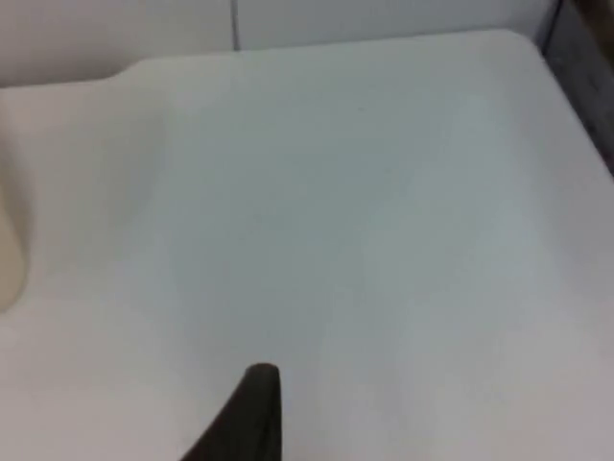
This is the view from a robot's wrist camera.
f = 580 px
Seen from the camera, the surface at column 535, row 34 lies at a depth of 78.1 centimetres.
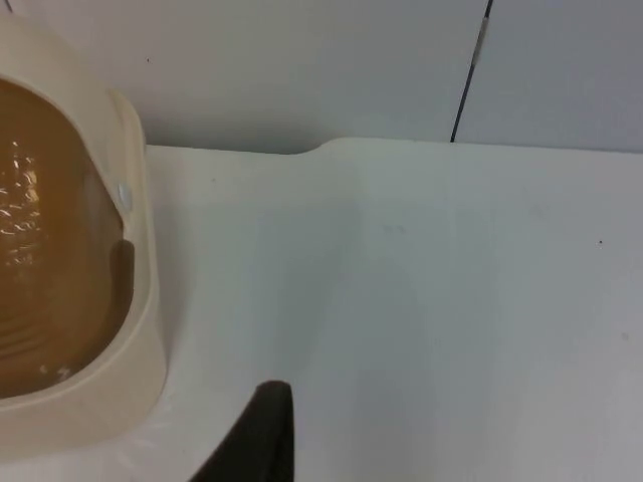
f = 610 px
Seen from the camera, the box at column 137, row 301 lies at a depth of 36.7 centimetres.
